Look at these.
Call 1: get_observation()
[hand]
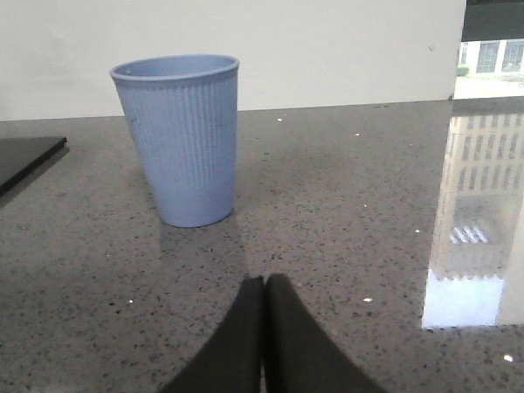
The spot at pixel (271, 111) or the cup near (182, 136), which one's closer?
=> The nearer one is the cup near (182, 136).
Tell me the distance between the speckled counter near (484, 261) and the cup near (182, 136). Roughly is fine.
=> It comes to 19 centimetres.
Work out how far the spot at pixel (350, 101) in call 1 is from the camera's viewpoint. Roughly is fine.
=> 56 centimetres from the camera.
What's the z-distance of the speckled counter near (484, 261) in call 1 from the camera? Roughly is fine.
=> Maybe 25 centimetres.
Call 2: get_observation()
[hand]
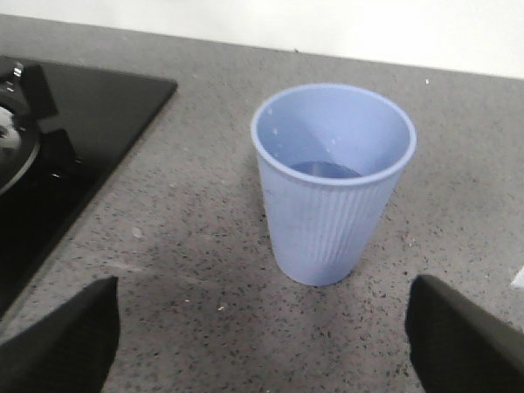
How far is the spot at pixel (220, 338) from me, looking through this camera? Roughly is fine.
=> Around 25 centimetres.
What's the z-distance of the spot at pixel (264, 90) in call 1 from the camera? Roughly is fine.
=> 55 centimetres.
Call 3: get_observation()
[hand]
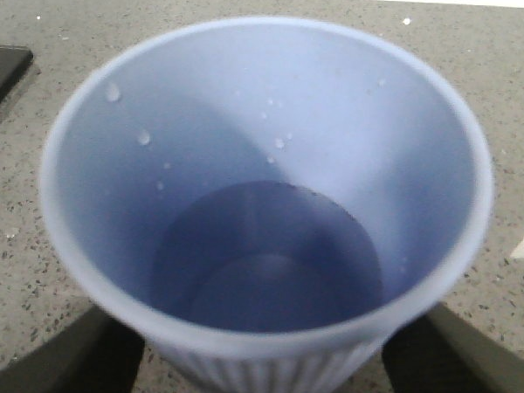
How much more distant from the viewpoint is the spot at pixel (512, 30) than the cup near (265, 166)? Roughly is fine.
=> Looks like 17 centimetres.
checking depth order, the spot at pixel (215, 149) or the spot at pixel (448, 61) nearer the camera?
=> The nearer one is the spot at pixel (215, 149).
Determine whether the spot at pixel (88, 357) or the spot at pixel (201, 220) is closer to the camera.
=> Going with the spot at pixel (88, 357).
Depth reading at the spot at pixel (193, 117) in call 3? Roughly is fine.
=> Roughly 11 centimetres.
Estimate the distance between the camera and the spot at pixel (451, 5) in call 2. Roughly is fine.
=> 41 centimetres from the camera.
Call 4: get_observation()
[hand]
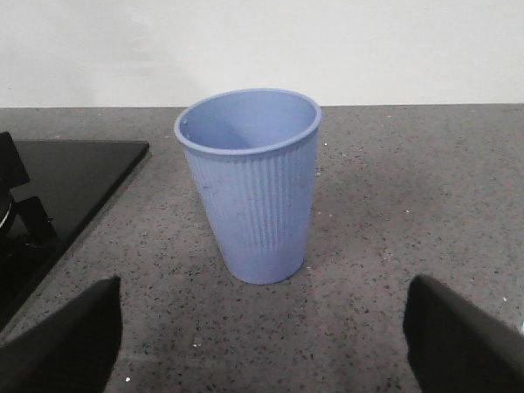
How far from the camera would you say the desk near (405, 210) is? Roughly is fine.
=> 33 centimetres.
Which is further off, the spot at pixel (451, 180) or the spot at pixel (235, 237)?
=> Looks like the spot at pixel (451, 180).
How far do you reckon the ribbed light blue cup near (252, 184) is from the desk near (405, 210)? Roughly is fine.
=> approx 16 centimetres
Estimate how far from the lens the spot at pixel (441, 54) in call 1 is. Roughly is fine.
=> I'd estimate 53 centimetres.
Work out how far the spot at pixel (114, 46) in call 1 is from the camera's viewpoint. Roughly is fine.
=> Estimated at 54 centimetres.
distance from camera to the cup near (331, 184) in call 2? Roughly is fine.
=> It's about 19 centimetres away.
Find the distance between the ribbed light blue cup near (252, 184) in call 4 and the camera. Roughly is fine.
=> 21 centimetres from the camera.
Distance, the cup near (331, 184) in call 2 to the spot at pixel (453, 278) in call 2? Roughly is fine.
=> About 14 centimetres apart.
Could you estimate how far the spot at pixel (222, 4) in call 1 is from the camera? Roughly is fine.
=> Depth: 52 centimetres.
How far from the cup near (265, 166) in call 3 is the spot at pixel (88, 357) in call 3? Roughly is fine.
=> My estimate is 8 centimetres.
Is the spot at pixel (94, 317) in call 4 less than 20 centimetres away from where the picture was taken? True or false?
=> True
